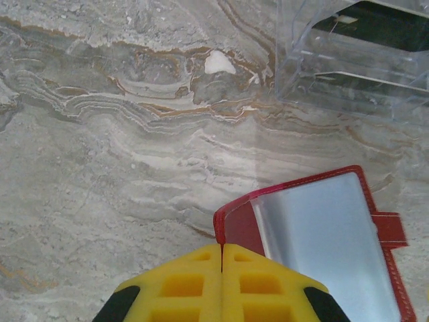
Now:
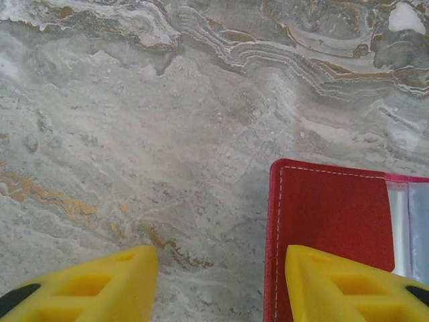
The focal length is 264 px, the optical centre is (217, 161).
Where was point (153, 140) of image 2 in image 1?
out of view
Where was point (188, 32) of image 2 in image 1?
[26, 92]
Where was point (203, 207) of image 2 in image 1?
[47, 237]
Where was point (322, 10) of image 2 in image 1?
[146, 62]
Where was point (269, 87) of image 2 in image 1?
[102, 130]
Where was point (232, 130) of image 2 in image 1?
[70, 170]
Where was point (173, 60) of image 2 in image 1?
[14, 117]
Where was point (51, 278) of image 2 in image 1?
on the gripper
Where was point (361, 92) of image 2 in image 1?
[183, 126]
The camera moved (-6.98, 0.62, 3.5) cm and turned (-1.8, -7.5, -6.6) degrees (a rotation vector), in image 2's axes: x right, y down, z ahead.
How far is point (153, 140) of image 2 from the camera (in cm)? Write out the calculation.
In image 1: out of view, so can't triangulate
Depth by eye ≈ 11.8 cm
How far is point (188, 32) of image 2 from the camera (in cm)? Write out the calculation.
In image 1: (26, 92)
Lens distortion: small
Corrected for the turn = (26, 92) rotated by (1.8, 7.5, 6.6) degrees = (82, 71)
Parallax in x = 82 - 188 = -106 px
Pixels from centre = 82 - 217 = -135 px
Depth = (focal length * move right - pixels from centre * move ahead) / parallax = (264 * (-6.98) - (-135) * 3.5) / (-106) = (-1842.72 - (-472.5)) / (-106) = -1370.22 / (-106) = 12.9 cm
